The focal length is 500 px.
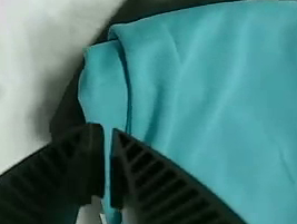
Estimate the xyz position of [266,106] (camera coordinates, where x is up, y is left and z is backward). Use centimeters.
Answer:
(0.3, -6.7, -28.7)

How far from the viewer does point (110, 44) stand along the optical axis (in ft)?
0.840

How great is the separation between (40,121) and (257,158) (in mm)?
124

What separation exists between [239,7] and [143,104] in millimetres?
84

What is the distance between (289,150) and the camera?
29.3 centimetres

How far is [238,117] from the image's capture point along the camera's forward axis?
28.0 cm

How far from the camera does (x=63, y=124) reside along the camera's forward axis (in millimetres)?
276

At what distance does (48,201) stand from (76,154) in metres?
0.021

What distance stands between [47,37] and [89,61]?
50 mm

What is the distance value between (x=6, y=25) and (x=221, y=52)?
121mm

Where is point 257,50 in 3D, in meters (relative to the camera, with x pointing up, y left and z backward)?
(0.035, -0.062, -0.286)

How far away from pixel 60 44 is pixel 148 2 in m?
0.056

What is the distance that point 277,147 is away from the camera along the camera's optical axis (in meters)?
0.290

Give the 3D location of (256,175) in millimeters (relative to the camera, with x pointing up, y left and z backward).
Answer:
(-35, -60, -286)

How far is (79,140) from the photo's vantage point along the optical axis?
130mm

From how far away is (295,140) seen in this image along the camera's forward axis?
0.293 m

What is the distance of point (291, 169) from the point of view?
29.4 cm

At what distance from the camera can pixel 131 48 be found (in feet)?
0.819
